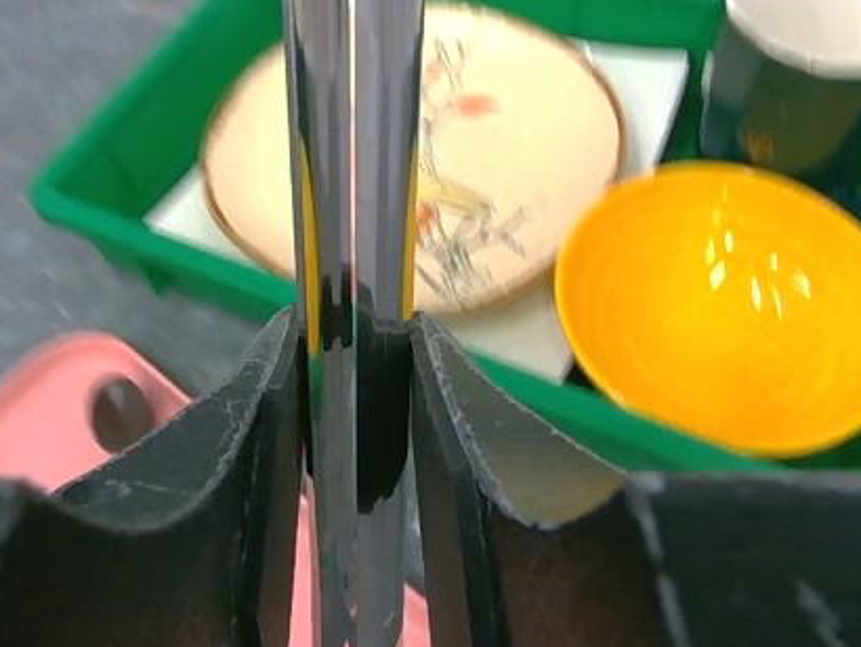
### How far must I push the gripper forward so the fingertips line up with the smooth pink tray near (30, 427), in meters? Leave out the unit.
0.085

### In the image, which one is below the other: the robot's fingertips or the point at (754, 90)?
the robot's fingertips

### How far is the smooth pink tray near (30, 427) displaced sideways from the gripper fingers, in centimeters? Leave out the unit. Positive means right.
-14.8

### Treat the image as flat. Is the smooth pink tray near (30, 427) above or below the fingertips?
below

